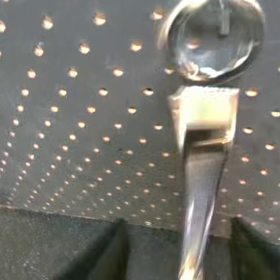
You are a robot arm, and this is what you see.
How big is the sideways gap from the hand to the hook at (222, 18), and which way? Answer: right: 1.9 cm
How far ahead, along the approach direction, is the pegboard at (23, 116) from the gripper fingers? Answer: ~8.8 cm
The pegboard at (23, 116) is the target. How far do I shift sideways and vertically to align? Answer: left: 10.6 cm; up: 1.3 cm
